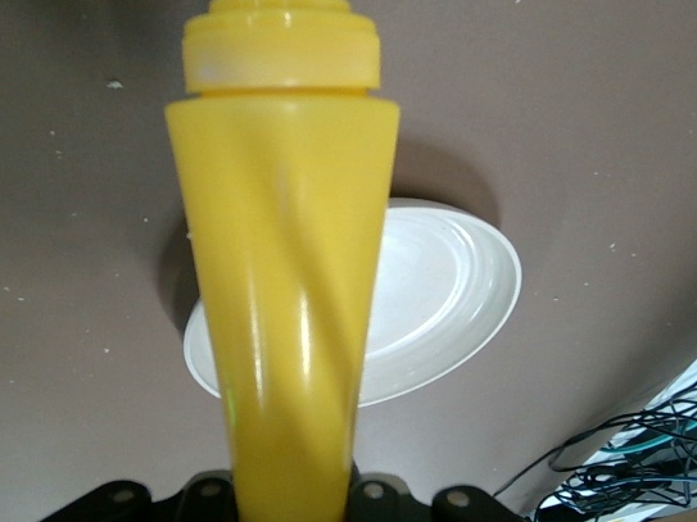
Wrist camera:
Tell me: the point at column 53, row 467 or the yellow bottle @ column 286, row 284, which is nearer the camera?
the yellow bottle @ column 286, row 284

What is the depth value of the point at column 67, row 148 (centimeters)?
19.4 centimeters

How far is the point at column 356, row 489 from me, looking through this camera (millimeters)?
119 millimeters

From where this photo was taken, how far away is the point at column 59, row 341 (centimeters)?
27.7 centimeters

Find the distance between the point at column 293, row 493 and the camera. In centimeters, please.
9.2 centimeters

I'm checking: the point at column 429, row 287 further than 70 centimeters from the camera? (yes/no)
no

